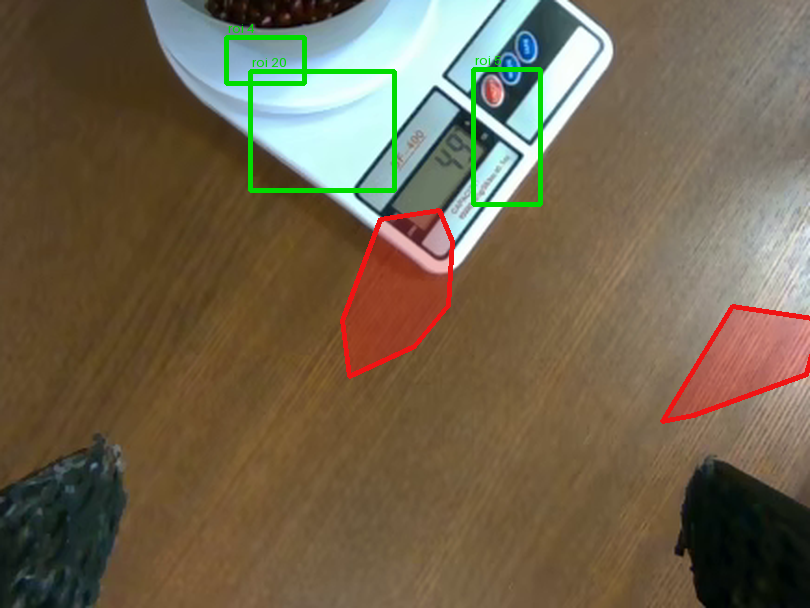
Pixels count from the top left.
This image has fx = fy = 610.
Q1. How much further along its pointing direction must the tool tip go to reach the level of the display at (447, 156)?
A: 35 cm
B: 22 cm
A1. B

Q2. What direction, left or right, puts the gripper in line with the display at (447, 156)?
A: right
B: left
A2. A

